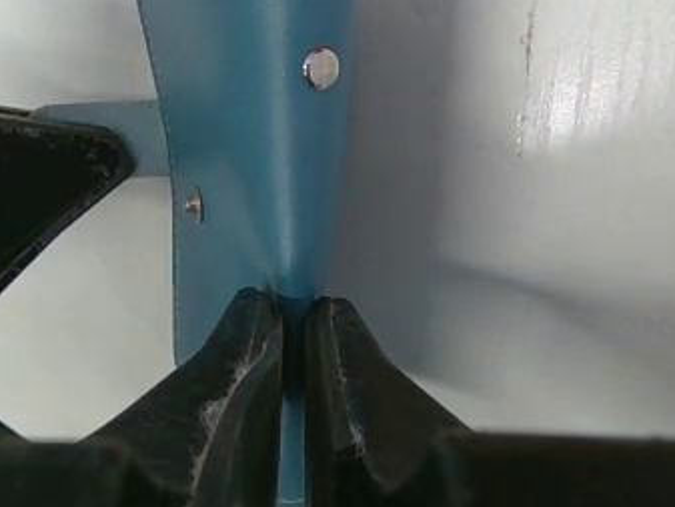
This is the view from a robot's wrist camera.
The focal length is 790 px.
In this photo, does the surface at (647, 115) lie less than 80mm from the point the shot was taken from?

no

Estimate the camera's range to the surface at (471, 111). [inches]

6.3

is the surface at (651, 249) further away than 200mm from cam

no

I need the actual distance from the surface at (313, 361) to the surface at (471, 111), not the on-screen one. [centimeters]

7.0

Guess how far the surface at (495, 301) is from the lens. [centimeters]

17.1

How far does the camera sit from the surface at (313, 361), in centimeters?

11.5

